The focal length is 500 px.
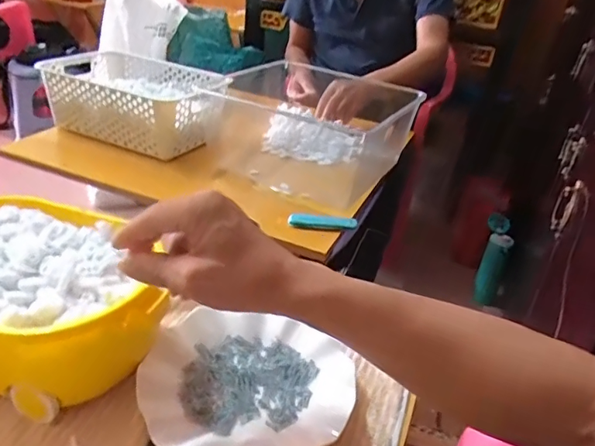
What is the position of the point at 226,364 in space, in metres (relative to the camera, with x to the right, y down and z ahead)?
(-0.066, 0.131, 0.463)

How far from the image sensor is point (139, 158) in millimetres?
874

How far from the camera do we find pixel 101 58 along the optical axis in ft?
3.256

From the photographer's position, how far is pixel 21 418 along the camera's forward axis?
394mm

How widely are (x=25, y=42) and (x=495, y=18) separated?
6.229 feet

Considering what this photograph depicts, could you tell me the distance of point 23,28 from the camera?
2.114m

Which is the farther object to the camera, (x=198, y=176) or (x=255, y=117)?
(x=255, y=117)

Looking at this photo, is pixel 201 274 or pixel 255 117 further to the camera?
pixel 255 117

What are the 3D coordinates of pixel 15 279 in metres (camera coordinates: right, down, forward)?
(-0.230, 0.046, 0.407)

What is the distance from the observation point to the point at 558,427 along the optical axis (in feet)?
1.127

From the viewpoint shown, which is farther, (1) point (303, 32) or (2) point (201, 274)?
(1) point (303, 32)

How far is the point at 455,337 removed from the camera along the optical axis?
0.348 meters

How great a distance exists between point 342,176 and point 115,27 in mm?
973

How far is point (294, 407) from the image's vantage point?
43.2 centimetres

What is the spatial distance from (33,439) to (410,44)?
44.21 inches

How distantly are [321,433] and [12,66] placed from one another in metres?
2.163

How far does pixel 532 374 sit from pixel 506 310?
4.050ft

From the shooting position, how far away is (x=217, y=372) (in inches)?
17.89

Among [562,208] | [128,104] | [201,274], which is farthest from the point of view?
[128,104]

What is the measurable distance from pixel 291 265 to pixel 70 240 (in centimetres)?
22.7

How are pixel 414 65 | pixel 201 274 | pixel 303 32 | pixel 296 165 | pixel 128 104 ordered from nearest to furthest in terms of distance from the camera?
pixel 201 274, pixel 128 104, pixel 296 165, pixel 414 65, pixel 303 32

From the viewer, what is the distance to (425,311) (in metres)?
0.351

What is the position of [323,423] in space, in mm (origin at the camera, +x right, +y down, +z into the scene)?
(21, 165, 411)
